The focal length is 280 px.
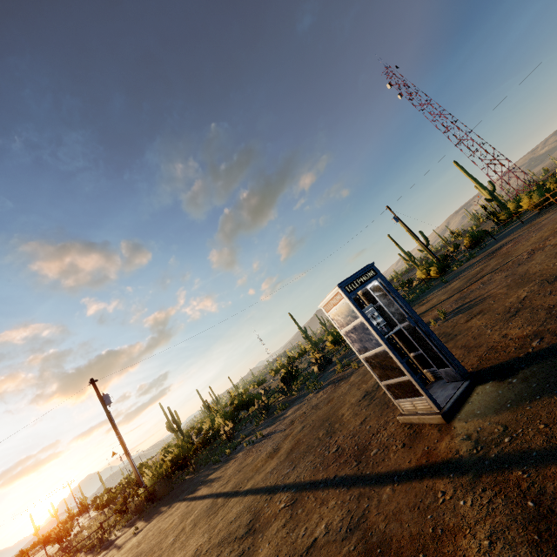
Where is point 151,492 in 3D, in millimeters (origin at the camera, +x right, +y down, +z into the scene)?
(-7257, 12245, 15961)

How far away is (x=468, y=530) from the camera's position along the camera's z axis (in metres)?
2.56

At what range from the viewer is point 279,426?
12312mm

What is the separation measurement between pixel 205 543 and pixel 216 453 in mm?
11314

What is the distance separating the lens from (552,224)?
12.8 m

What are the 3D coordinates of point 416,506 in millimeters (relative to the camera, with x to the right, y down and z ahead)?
(1605, 2658, 3240)

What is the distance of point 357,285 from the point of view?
514cm

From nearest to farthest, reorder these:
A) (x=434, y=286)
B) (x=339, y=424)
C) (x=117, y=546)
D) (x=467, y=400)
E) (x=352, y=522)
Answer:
(x=352, y=522), (x=467, y=400), (x=339, y=424), (x=117, y=546), (x=434, y=286)

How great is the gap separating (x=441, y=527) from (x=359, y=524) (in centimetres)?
122

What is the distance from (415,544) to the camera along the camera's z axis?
281 cm

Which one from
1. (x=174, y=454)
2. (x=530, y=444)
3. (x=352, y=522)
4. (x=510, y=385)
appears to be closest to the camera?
(x=530, y=444)

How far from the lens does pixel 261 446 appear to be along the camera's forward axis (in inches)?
442

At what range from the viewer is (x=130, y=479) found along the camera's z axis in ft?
122

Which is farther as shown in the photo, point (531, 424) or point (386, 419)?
point (386, 419)

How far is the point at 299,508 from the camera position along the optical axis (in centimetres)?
492

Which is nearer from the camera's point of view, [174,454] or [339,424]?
[339,424]

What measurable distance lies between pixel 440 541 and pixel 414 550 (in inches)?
11.4

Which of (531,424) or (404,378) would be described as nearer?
(531,424)

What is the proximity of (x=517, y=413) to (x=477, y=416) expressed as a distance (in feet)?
1.80

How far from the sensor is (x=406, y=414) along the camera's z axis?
16.7 feet

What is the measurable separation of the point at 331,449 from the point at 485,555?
14.5 ft

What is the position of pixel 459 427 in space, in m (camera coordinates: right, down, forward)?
(2.59, 2.13, 3.98)

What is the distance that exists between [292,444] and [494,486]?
6829 millimetres
